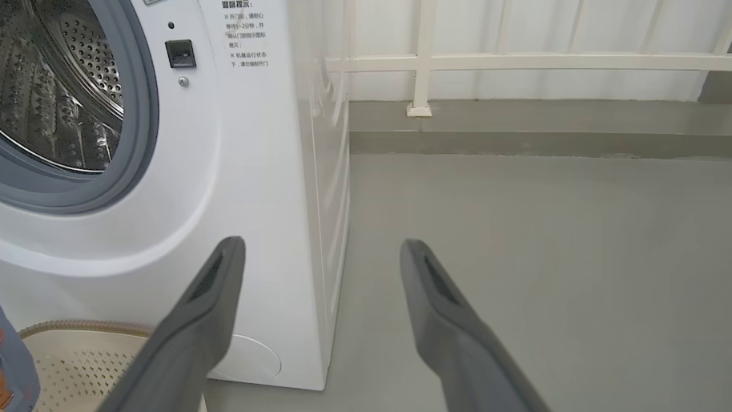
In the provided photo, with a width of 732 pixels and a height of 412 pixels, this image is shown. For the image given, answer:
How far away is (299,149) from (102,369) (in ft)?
1.49

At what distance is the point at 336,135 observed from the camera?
531 millimetres

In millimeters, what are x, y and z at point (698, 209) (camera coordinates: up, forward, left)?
(-6, 885, -686)

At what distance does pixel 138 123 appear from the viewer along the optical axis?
325 mm

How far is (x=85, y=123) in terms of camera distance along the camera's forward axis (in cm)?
53.7

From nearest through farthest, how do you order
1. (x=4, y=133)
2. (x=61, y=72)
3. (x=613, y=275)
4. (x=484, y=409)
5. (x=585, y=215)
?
(x=484, y=409) < (x=4, y=133) < (x=61, y=72) < (x=613, y=275) < (x=585, y=215)

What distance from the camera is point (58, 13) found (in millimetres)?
566

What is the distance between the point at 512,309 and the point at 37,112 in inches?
32.44

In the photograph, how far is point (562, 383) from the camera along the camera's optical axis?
576 mm

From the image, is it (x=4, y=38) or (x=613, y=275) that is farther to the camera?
(x=613, y=275)

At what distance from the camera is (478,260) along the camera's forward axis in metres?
0.76

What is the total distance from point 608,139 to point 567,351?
635 millimetres

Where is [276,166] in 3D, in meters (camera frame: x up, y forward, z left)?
(0.034, 0.328, 0.076)

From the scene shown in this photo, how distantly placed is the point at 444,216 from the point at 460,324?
80.8cm

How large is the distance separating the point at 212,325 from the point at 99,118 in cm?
64.0

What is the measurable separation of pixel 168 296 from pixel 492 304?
50.3cm

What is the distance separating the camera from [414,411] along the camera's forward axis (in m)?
0.54

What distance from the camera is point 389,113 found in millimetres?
1123

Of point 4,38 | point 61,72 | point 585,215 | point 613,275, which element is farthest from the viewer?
point 585,215

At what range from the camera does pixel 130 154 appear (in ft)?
1.13

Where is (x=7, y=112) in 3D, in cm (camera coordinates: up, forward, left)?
(13.3, 48.1, 51.4)

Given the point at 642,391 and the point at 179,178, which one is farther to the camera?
the point at 642,391

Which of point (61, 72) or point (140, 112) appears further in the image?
point (61, 72)
